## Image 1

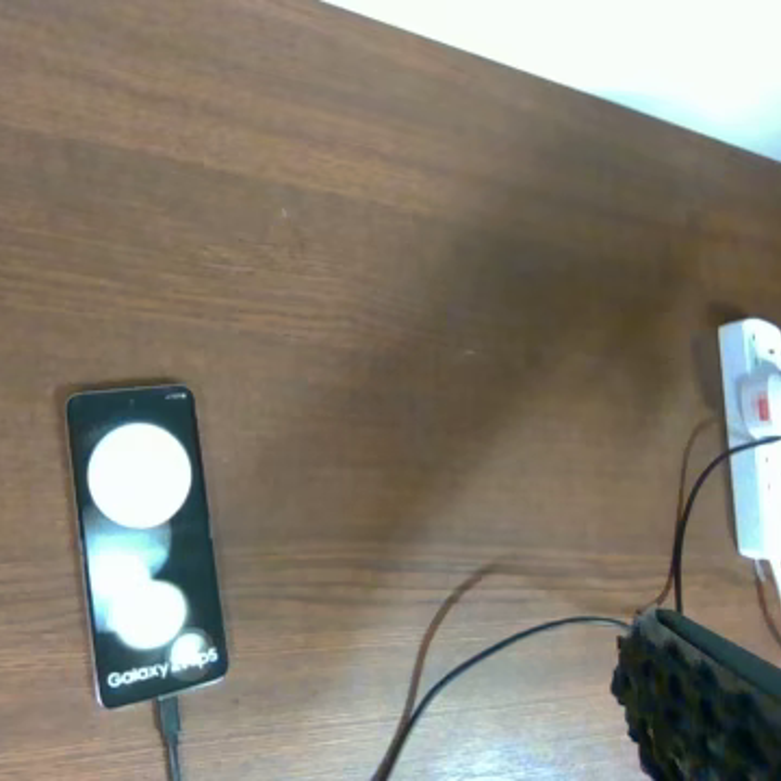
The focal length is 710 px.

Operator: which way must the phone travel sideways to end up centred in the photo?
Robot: right
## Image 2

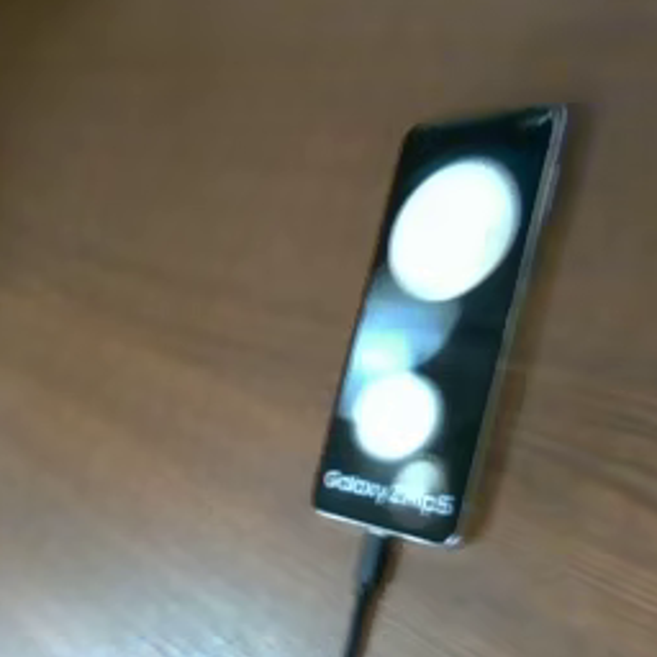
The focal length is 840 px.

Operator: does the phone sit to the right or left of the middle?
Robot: right
